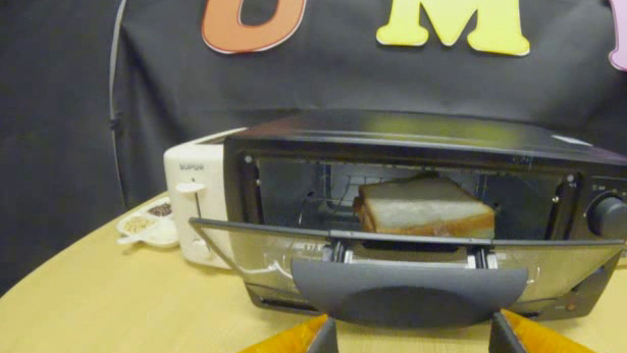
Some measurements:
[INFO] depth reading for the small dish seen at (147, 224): 464 millimetres
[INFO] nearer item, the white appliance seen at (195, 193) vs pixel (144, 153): The white appliance seen at (195, 193)
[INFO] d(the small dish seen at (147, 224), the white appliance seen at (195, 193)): 188 millimetres
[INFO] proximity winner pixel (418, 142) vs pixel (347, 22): Pixel (418, 142)
